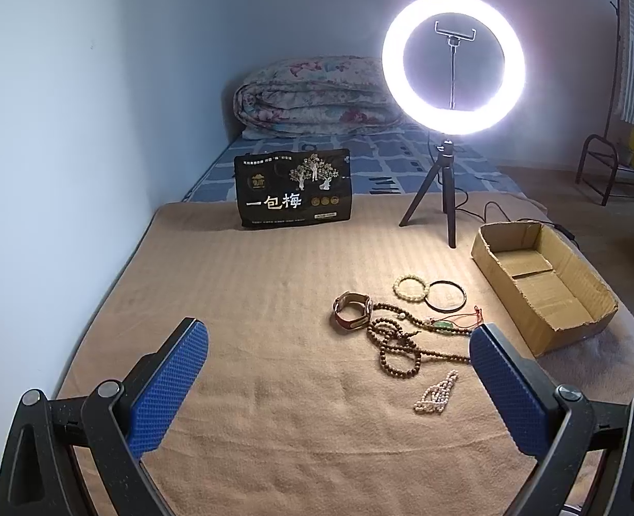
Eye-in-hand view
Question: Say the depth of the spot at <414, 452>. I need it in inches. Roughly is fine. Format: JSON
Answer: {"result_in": 11}

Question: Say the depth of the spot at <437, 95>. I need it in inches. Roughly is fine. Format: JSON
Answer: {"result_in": 19}

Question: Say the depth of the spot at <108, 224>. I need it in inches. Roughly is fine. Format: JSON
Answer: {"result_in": 21}

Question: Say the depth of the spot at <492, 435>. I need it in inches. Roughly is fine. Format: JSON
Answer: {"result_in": 11}

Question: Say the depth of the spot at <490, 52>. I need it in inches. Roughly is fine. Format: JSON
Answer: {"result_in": 16}

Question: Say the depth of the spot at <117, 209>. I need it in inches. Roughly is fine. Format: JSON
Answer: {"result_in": 22}

